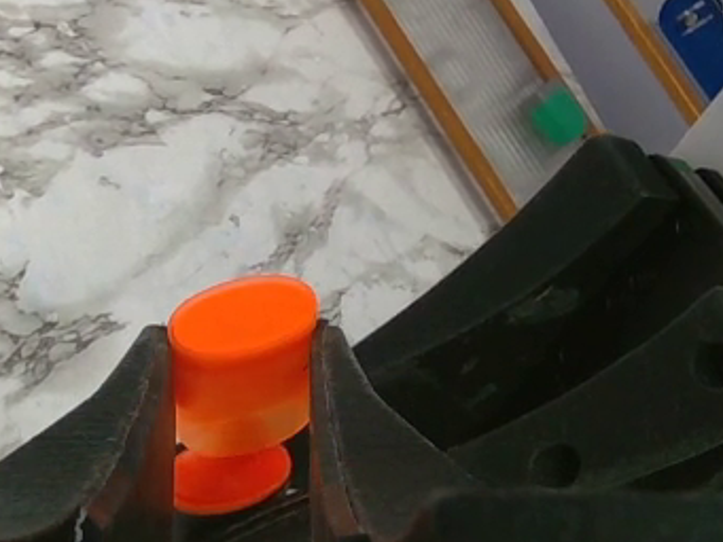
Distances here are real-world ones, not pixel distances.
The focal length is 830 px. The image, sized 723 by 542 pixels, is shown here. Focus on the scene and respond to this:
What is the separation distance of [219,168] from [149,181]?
5.1 cm

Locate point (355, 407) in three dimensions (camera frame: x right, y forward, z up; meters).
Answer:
(-0.001, 0.104, -0.017)

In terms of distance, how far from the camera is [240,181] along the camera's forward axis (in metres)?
0.511

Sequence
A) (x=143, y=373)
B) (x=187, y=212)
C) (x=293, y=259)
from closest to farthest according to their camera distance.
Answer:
(x=143, y=373) → (x=187, y=212) → (x=293, y=259)

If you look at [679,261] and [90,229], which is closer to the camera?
[679,261]

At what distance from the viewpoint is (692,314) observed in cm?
14.7

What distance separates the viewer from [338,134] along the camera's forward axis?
583mm

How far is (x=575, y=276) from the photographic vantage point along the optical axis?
6.81 inches

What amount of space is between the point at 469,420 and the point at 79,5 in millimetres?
402

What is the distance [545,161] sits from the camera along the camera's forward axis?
721 mm

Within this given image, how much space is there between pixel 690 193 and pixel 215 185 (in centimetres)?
36.5

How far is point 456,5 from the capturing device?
2.420 ft

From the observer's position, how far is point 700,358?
14.5 cm

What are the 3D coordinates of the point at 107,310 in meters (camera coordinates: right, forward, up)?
(-0.132, 0.420, -0.020)

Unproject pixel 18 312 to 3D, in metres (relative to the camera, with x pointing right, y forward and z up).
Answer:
(-0.167, 0.391, -0.020)

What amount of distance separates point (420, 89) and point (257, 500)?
50.7 centimetres

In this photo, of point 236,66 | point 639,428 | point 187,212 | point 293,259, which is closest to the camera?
point 639,428

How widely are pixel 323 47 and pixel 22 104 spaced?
0.247 m

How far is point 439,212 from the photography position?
2.016ft

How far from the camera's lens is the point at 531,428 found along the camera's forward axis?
0.521 ft

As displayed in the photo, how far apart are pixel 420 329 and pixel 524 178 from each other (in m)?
0.535

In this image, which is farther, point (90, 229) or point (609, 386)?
point (90, 229)

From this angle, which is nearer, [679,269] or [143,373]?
[143,373]
